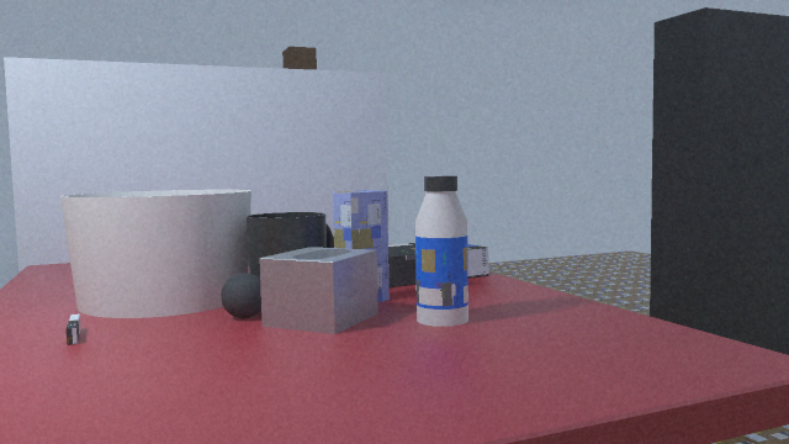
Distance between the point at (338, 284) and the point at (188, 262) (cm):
17.2
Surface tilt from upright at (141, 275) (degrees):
4
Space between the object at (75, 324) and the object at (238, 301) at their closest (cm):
12.0
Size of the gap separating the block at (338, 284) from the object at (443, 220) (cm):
4.3
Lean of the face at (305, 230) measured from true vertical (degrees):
1
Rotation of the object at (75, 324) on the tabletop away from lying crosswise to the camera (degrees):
67
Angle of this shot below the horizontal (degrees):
5
